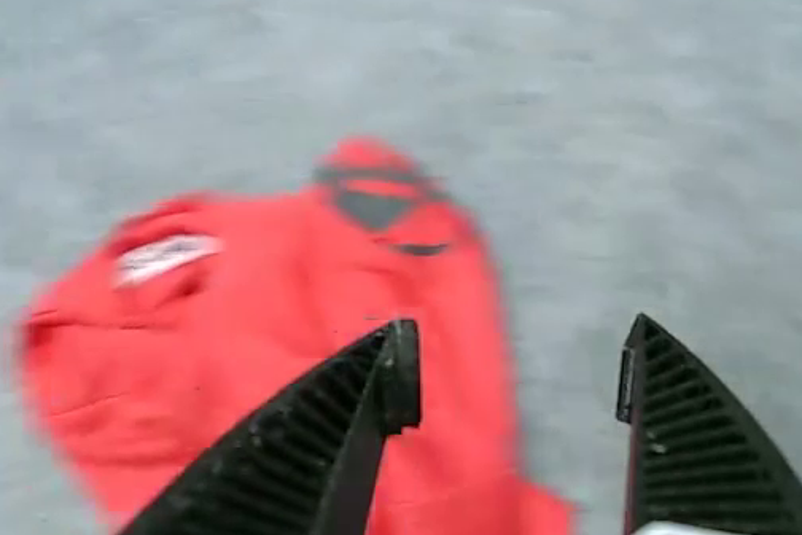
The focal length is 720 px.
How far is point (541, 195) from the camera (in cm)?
30.1
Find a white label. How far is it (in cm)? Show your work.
Pixel: (140, 263)
Opposite edges: (119, 272), (210, 237)
Apparent span = √((210 − 119)² + (272 − 237)²) = 97 px
Real span ≈ 3.6 cm
Depth = focal length × real span / apparent span = 720 × 3.6 / 97 = 26.7 cm
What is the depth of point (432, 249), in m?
0.294
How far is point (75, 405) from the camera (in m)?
0.271
